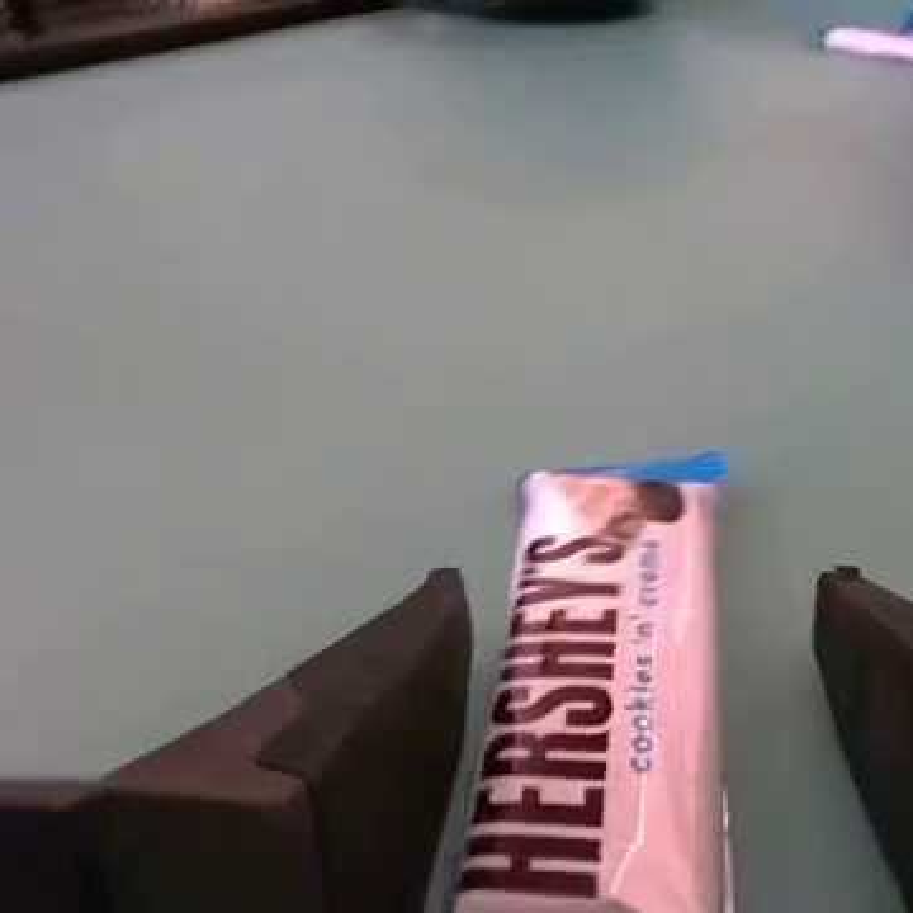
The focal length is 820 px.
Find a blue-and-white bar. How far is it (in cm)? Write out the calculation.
Pixel: (604, 698)
Opposite edges: (498, 684), (716, 684)
Apparent size = 716 - 498 = 218 px
Physical size: about 2.6 cm
Distance = focal length * physical size / apparent size = 820 * 2.6 / 218 = 9.8 cm
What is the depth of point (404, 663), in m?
0.079
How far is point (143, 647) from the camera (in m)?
0.113
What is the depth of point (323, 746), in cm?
6.3
